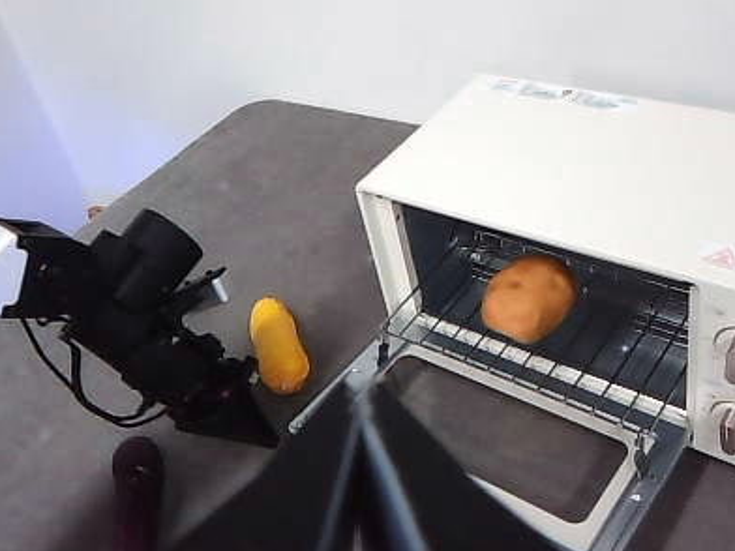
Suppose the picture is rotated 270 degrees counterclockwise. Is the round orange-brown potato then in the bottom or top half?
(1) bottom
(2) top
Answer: (1)
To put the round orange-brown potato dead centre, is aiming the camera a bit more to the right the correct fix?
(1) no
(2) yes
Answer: (2)
